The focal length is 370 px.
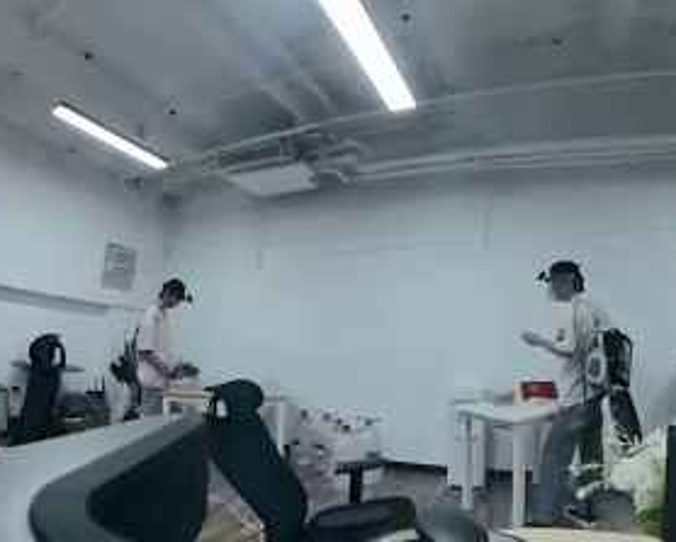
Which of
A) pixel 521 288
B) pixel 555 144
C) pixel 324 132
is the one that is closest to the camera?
pixel 555 144

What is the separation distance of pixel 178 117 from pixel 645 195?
4.949 m

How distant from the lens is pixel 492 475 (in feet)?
8.963

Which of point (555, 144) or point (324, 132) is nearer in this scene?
point (555, 144)

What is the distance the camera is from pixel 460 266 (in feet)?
10.846

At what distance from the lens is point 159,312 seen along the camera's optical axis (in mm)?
3428

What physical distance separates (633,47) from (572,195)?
1582 mm

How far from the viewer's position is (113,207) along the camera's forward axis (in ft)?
15.816

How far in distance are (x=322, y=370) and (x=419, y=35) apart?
331.6cm

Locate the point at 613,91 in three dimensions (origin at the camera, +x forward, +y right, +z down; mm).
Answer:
(2676, 2602, -1794)

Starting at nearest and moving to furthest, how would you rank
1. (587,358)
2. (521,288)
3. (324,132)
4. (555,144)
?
(587,358), (555,144), (521,288), (324,132)

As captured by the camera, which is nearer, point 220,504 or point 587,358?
point 587,358

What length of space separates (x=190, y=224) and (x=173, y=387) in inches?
110.77

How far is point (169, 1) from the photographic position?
2494 mm

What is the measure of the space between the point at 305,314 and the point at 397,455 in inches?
67.90

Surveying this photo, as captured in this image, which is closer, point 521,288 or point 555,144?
point 555,144

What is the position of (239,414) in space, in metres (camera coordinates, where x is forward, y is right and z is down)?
(1.501, -0.419, 0.585)

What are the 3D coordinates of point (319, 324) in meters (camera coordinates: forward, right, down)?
(3.907, -0.199, 0.559)

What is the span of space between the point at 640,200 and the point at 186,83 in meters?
4.543

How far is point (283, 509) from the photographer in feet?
4.419

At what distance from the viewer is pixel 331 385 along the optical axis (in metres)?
3.682

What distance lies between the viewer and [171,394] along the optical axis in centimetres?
291.5

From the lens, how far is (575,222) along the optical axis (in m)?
2.863
